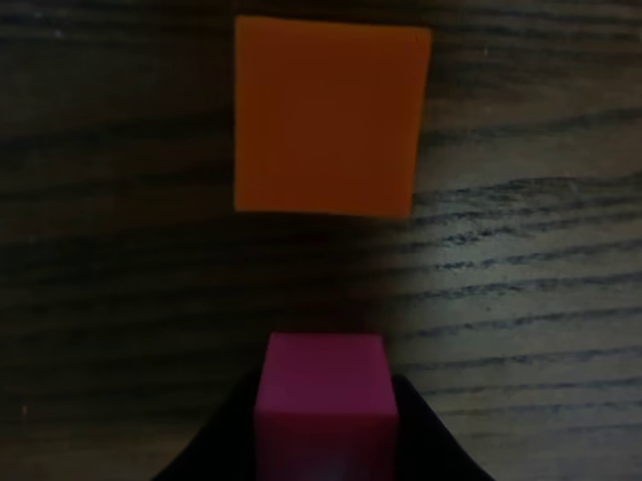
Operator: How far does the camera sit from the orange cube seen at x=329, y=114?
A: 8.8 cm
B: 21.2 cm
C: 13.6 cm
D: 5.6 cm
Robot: D
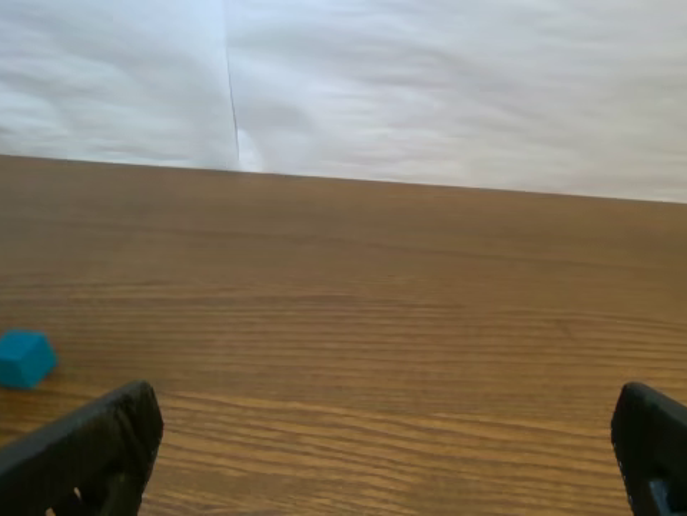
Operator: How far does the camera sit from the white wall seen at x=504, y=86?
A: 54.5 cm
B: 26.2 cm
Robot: A
